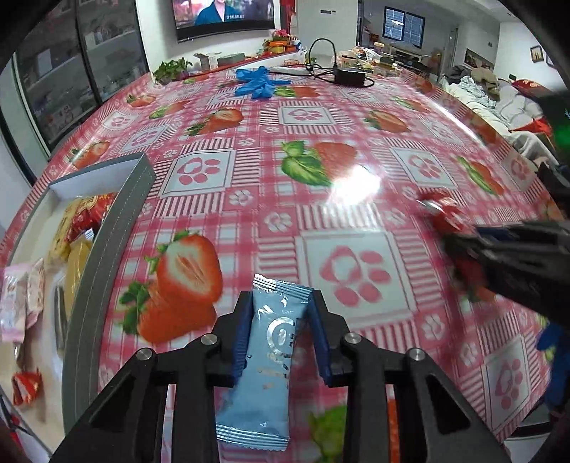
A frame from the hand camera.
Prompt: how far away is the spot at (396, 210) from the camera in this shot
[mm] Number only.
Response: 163

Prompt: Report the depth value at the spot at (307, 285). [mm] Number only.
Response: 132

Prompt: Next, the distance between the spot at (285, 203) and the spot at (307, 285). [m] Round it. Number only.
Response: 0.07

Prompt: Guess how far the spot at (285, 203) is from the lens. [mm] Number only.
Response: 170

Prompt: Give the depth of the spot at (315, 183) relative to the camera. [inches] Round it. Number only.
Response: 7

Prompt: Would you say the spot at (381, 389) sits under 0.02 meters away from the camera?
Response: nope

